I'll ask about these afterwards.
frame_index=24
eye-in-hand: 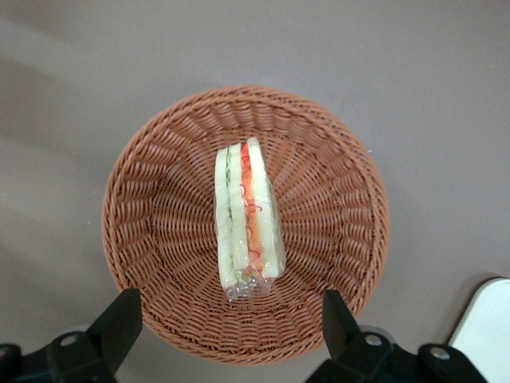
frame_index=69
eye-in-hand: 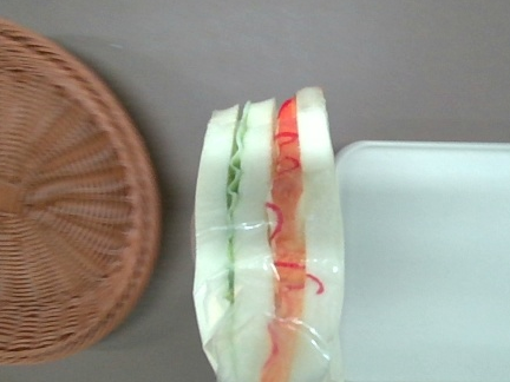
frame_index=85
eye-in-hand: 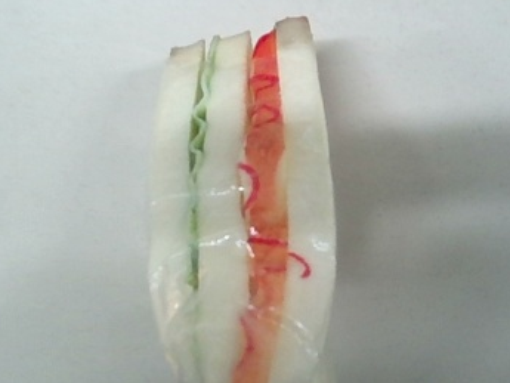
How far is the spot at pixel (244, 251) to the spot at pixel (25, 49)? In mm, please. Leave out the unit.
150
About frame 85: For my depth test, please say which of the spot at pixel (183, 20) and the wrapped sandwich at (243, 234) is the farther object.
spot at pixel (183, 20)
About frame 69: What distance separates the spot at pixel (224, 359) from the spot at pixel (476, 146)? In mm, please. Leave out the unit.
352
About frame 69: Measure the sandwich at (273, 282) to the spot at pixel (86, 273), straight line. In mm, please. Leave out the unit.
352
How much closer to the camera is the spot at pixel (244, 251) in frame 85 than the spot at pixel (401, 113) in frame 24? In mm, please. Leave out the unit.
209
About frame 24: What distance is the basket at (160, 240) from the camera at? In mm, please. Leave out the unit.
360
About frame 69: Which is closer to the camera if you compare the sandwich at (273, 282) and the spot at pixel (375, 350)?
sandwich at (273, 282)
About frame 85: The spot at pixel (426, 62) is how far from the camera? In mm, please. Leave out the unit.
217
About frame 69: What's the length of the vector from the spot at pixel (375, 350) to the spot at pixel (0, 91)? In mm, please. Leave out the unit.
415
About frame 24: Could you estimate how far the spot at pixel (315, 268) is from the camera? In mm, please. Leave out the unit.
359
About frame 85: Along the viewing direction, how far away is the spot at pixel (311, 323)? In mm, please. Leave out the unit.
129
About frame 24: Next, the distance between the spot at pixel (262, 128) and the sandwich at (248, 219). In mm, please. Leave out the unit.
118
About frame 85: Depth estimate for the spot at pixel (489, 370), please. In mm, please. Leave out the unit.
246
